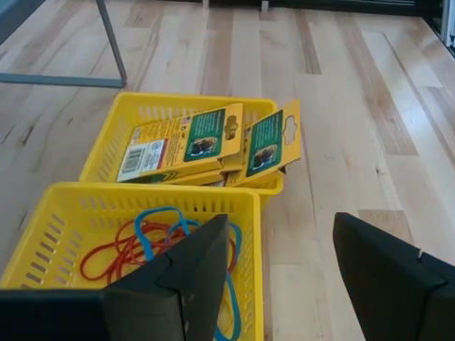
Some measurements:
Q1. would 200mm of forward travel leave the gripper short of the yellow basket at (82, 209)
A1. Nope.

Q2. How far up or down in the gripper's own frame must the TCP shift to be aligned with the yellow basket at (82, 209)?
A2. 51mm down.

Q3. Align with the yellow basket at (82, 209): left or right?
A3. left

